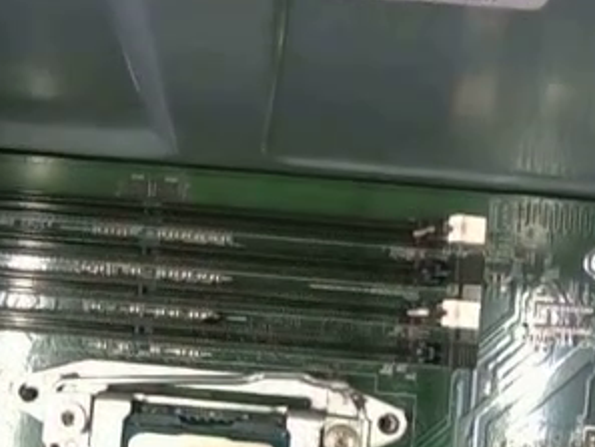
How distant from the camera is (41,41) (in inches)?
5.59

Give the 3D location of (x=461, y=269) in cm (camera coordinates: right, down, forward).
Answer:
(3.9, 1.1, 19.7)

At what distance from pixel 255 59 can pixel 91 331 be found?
0.094 m

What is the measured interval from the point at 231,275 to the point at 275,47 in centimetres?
8.5

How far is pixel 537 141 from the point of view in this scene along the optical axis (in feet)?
0.589

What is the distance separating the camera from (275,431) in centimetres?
19.7

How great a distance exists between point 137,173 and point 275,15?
0.316ft

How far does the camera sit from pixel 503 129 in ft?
0.561

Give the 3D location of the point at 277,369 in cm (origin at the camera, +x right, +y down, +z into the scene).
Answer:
(-0.5, 3.8, 20.3)

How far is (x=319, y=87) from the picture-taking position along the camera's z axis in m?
0.154

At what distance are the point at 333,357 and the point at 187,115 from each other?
0.073 m

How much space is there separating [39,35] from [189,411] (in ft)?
0.329

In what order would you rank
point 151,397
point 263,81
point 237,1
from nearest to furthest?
point 237,1
point 263,81
point 151,397

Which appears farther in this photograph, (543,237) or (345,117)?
(543,237)

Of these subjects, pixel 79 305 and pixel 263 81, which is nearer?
pixel 263 81

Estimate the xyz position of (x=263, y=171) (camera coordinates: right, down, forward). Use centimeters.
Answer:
(-0.9, -1.3, 21.2)

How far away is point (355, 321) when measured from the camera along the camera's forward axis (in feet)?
0.678

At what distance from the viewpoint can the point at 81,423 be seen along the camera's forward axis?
0.192 meters

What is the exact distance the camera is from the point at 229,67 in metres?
0.145

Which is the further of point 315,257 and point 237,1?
point 315,257

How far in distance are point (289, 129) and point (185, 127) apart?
0.024 meters

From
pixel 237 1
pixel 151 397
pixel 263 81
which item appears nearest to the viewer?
pixel 237 1

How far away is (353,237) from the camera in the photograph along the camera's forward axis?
0.687 ft
